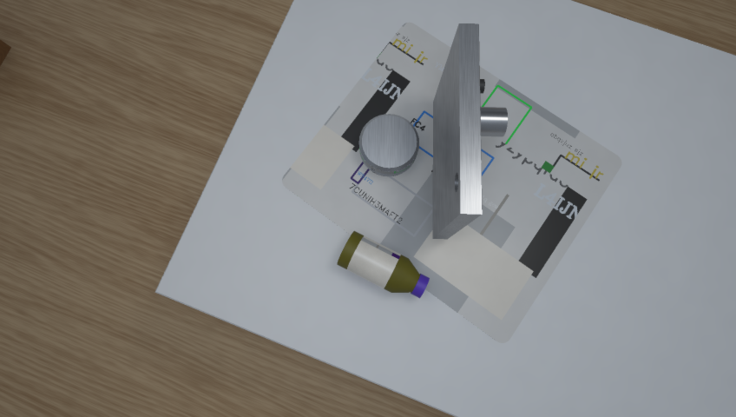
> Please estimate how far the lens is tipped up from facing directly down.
roughly 11 deg
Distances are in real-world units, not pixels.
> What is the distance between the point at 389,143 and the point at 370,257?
roughly 163 mm
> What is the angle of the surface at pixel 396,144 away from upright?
roughly 90 deg
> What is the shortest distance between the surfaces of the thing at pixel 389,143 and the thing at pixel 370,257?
roughly 91 mm
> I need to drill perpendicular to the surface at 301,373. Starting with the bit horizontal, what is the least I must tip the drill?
roughly 90 deg
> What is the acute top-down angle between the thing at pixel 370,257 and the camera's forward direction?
roughly 62 deg
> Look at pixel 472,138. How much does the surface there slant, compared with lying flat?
roughly 0 deg
